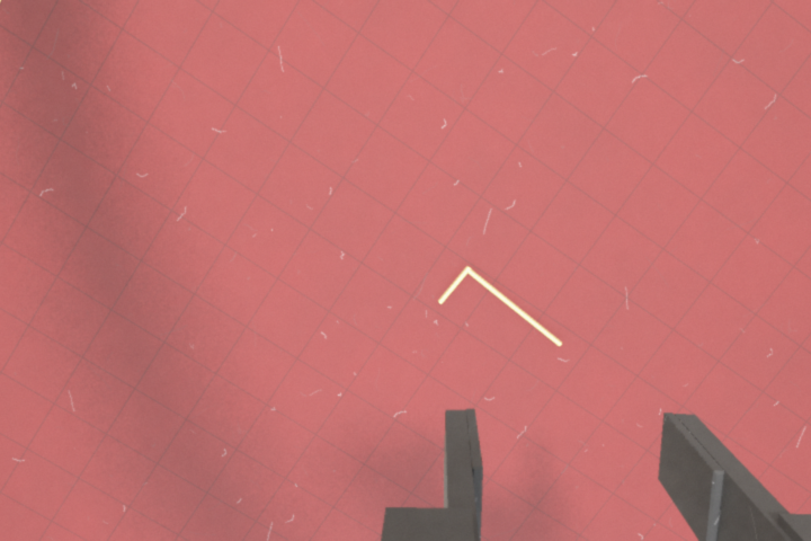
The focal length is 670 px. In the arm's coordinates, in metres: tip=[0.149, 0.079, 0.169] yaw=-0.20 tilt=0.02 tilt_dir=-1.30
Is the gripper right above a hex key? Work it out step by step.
Hex key: pixel (501, 298)
Where the gripper would land: (492, 272)
Offset right in the picture ≈ 0.006 m
Offset up in the picture ≈ -0.014 m
Picture right, in the arm's axes = (cos(yaw), sin(yaw)) = (cos(-0.20), sin(-0.20)) = (0.980, -0.199)
Picture up, in the arm's axes = (-sin(yaw), cos(yaw)) = (0.199, 0.980)
Move = offset right × picture right + offset up × picture up = 0.006 × (0.980, -0.199) + (-0.014) × (0.199, 0.980) = (0.003, -0.015) m
Target = tip + move = (0.149, 0.079) + (0.003, -0.015) = (0.152, 0.064) m
Length of the move = √(0.003² + (-0.015)²) = 0.015 m
Lined up (within 0.02 m)? 0.015 < 0.02, so yes
